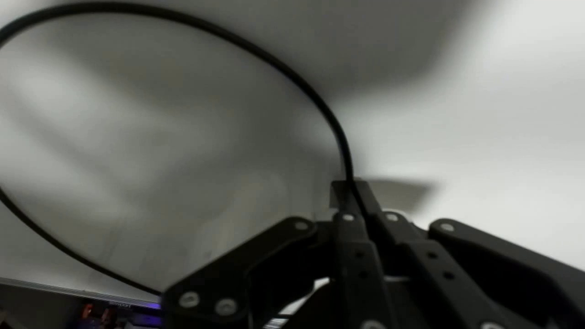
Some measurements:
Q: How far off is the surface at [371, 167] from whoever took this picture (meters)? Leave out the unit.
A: 0.172
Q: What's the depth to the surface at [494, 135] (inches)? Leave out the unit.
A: 5.9
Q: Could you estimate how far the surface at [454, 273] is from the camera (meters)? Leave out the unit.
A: 0.090
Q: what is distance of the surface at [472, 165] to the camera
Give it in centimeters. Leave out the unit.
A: 16.6
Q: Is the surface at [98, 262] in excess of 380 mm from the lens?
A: Nope
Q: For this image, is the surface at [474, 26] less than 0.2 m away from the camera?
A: Yep
